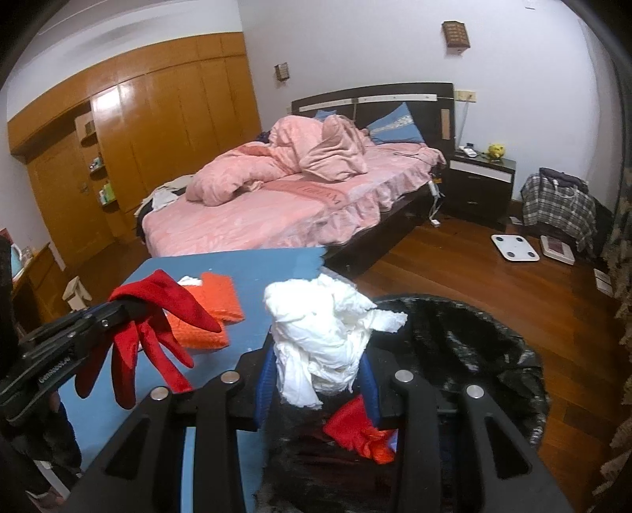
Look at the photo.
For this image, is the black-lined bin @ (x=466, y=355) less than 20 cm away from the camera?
Nope.

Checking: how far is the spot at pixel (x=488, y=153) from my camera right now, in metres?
1.315 m.

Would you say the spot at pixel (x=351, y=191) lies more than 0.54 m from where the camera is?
Yep.

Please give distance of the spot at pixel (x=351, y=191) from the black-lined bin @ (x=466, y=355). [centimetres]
86.0 cm.

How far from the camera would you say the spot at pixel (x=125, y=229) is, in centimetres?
247.5 cm.

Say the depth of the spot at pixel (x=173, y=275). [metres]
0.542 m.

